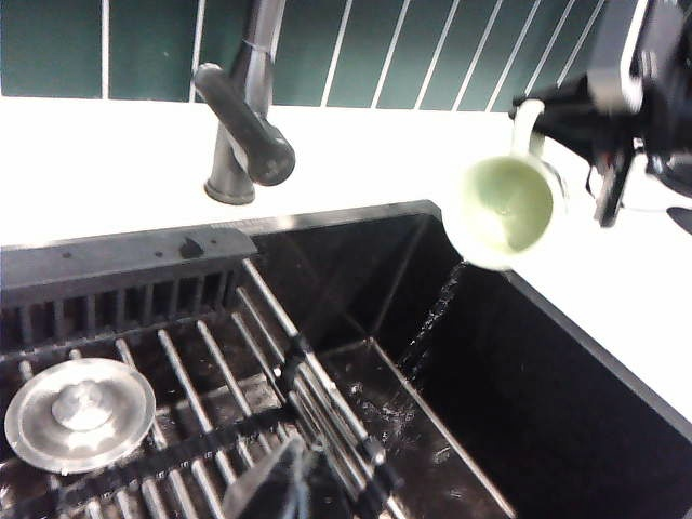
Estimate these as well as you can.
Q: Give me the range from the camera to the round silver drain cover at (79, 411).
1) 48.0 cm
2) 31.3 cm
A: 2
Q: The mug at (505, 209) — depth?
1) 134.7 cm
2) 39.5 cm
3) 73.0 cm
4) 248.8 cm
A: 2
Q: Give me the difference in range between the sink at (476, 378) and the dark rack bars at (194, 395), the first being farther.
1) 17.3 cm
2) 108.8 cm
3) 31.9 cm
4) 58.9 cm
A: 1
